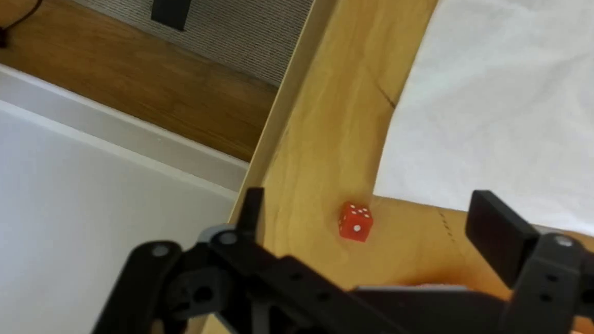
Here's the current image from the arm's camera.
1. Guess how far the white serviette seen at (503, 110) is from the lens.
roughly 20 cm
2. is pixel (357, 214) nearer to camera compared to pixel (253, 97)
yes
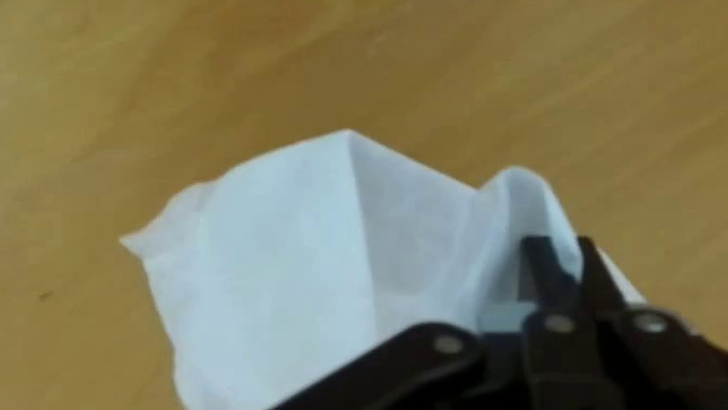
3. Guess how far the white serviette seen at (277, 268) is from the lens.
roughly 19 cm
